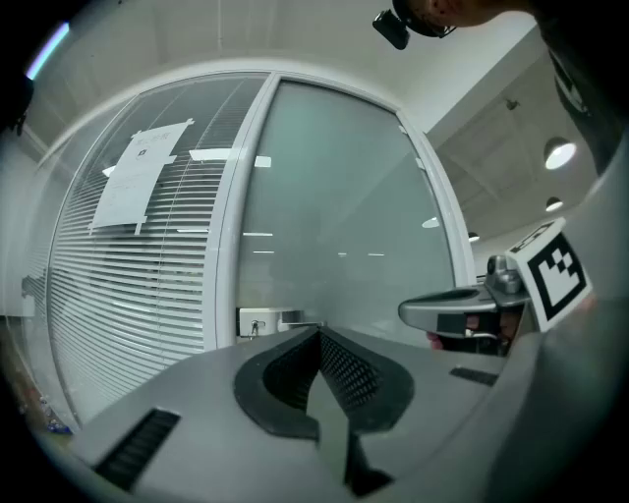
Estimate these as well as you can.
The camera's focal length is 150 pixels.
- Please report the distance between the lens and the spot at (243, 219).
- Maybe 38.6 cm.
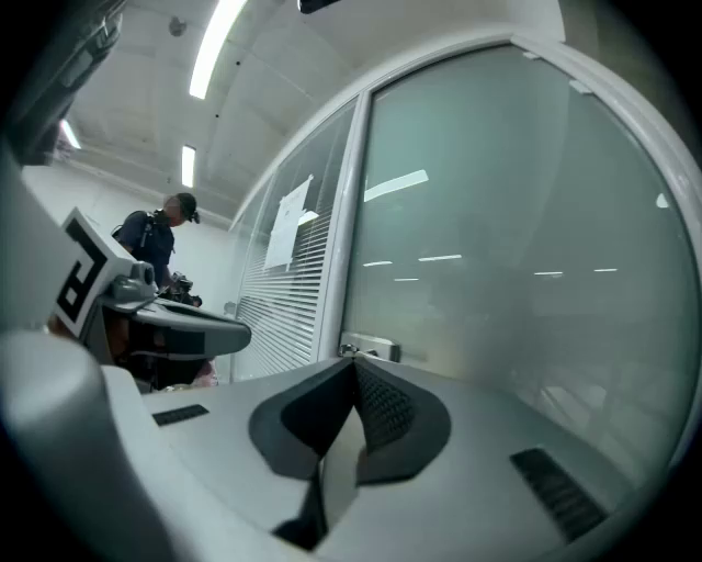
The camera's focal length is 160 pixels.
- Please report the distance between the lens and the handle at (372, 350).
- Maybe 36.2 cm.
